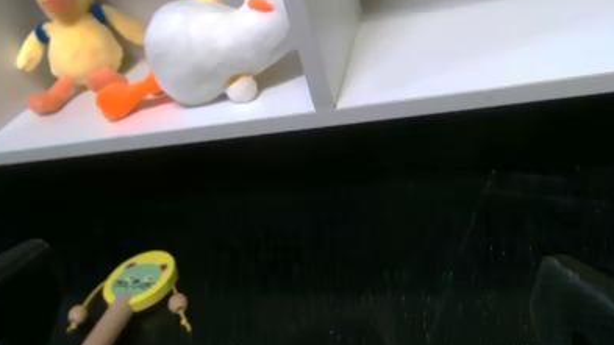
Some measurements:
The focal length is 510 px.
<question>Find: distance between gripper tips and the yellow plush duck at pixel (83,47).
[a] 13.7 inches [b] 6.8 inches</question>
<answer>a</answer>
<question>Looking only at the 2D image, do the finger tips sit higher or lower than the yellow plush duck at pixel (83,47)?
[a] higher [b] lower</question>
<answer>b</answer>
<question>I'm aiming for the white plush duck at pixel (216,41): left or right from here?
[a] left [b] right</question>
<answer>a</answer>
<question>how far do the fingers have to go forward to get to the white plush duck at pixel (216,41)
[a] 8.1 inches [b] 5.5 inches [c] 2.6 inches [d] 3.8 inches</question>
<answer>a</answer>
